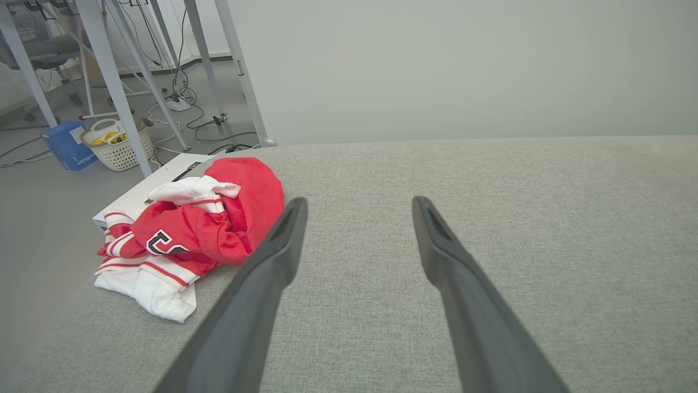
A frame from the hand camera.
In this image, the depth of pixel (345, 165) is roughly 39.2 centimeters.
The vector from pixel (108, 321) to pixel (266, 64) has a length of 56.5 centimeters.
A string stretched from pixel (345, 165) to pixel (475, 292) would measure 33.5 centimeters.
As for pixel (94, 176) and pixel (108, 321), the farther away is pixel (94, 176).
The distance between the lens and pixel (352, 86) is 62.2 centimeters.
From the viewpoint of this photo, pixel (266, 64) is 62.0 centimeters away.
